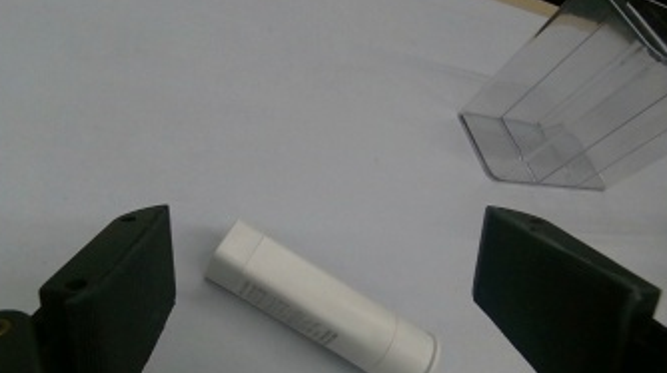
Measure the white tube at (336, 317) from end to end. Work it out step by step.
Real size ≈ 8.8 cm
Endpoints: (217, 246), (428, 372)
Size in the image = sqrt((428 - 217)^2 + (372 - 246)^2) = 246 px
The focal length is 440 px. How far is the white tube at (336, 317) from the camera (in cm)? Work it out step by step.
Depth = focal length * real size / size in the image = 440 * 8.8 / 246 = 15.7 cm
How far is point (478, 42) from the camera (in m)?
0.366
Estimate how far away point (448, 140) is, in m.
0.277
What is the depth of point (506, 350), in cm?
20.8
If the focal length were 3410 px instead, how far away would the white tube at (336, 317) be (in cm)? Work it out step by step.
Depth = focal length * real size / size in the image = 3410 * 8.8 / 246 = 122.0 cm
